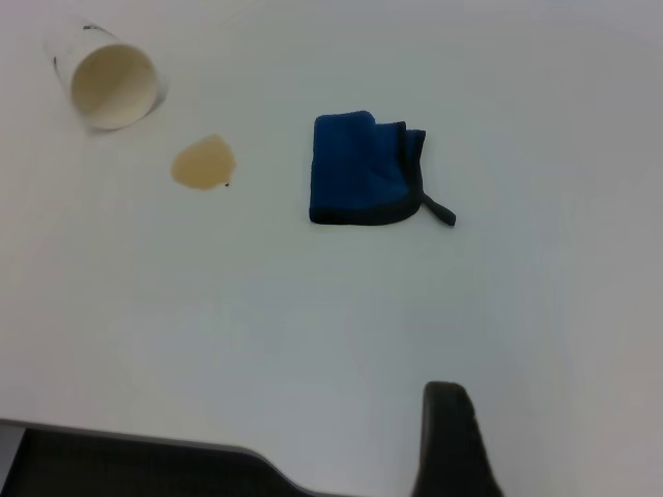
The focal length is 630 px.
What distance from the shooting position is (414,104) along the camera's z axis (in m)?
0.650

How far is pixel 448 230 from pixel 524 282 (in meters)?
0.080

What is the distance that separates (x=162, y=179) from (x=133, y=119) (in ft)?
0.288

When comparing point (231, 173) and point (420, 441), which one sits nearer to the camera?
point (420, 441)

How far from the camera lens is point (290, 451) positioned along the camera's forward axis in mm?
464

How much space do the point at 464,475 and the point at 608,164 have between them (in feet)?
1.891

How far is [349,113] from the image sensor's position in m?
0.631

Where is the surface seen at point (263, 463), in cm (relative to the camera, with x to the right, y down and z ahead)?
(-4.5, 15.4, 46.4)

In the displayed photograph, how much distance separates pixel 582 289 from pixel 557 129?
181 mm

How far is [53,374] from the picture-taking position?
0.501 metres

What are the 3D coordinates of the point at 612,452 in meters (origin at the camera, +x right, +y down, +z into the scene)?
(0.207, 0.144, 0.458)

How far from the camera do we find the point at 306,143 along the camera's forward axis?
2.053ft

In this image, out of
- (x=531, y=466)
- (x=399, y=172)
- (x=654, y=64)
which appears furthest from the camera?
(x=654, y=64)

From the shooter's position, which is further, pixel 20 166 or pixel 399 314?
pixel 20 166

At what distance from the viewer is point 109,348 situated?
0.511m

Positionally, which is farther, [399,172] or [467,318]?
[399,172]

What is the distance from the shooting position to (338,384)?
1.608 ft

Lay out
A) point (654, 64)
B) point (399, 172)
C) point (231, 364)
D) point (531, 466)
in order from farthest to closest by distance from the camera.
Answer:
1. point (654, 64)
2. point (399, 172)
3. point (231, 364)
4. point (531, 466)

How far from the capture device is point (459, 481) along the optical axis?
0.300ft

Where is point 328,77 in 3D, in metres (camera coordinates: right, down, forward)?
(0.003, -0.189, 0.675)

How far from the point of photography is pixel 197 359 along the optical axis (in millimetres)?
504

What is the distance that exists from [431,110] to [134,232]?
0.317 metres

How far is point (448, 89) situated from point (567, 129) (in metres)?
0.126
